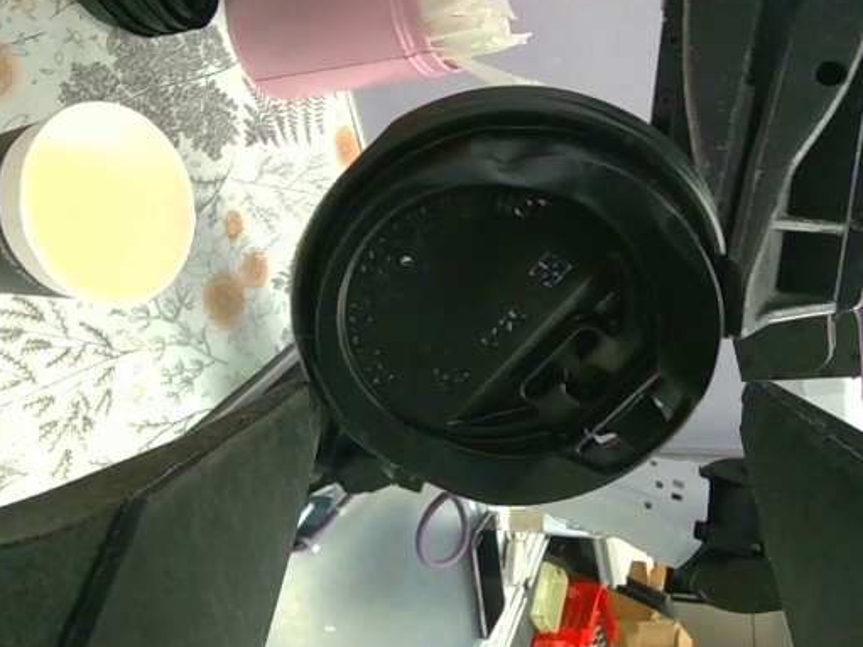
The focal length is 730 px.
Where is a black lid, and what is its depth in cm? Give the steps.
Location: (510, 299)
Opposite edges: (294, 295), (720, 295)
Size in pixels = 720 - 294 = 426 px
True size ≈ 8.0 cm
Depth = focal length · true size / size in pixels = 730 · 8.0 / 426 = 13.7 cm
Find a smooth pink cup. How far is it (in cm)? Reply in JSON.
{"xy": [321, 7], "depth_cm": 51.7}
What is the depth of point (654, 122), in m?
0.227
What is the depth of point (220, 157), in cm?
52.6
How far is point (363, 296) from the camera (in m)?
0.133
